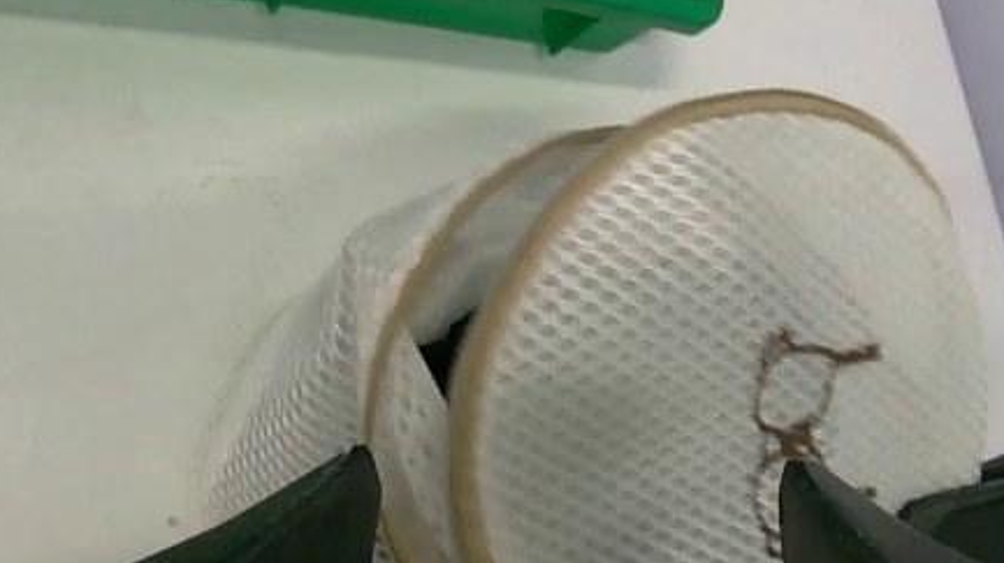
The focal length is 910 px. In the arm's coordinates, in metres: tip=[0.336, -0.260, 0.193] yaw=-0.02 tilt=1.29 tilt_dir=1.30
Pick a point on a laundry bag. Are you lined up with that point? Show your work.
Laundry bag: at (687, 302)
Spot straight below the gripper: (472, 498)
Error right in the picture ≈ 0.037 m
Error up in the picture ≈ 0.045 m
Picture right, in the arm's axes = (cos(yaw), sin(yaw)) = (cos(-0.02), sin(-0.02)) = (1.000, -0.020)
Picture up, in the arm's axes = (-sin(yaw), cos(yaw)) = (0.020, 1.000)
Move = error right × picture right + error up × picture up = 0.037 × (1.000, -0.020) + 0.045 × (0.020, 1.000) = (0.038, 0.044) m
Goal = tip + move = (0.336, -0.260) + (0.038, 0.044) = (0.374, -0.216) m
Distance to move = √(0.038² + 0.044²) = 0.058 m
Lined up (within 0.02 m)? 0.058 ≥ 0.02, so no
